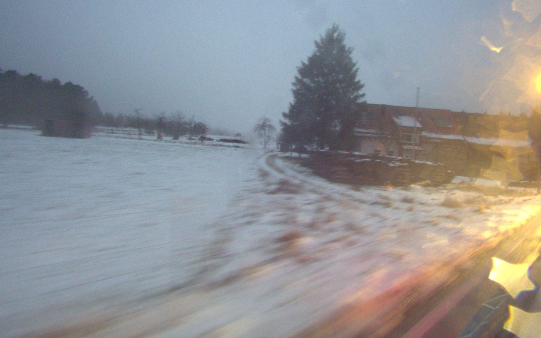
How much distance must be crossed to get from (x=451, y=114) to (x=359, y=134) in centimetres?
1520

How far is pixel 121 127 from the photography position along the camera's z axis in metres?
60.5

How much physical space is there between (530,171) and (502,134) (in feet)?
18.6

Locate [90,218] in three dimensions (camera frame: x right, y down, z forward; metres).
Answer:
(-4.14, 1.19, 6.56)

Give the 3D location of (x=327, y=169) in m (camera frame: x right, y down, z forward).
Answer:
(4.10, 0.28, 18.99)

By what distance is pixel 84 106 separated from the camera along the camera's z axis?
208ft

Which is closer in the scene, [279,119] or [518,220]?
[518,220]

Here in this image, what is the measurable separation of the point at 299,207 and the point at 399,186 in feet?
35.7

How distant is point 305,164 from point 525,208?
56.1 feet

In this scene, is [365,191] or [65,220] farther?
[365,191]

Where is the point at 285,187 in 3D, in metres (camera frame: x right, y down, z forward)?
(0.75, 0.85, 11.57)

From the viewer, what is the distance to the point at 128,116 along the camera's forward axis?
204 ft

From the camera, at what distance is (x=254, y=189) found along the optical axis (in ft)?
36.6

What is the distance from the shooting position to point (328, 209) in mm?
9313

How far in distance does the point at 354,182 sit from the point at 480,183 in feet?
42.5

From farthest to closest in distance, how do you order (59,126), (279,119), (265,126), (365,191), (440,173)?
(265,126) > (59,126) > (279,119) > (440,173) > (365,191)

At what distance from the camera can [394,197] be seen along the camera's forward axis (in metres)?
13.0

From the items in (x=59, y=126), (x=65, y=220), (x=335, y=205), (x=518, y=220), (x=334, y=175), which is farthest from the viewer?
(x=59, y=126)

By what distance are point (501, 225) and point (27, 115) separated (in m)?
89.7

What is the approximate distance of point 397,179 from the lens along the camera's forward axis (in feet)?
58.9

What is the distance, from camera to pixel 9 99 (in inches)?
2480

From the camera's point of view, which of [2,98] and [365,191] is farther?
[2,98]

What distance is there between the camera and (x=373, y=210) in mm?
9543
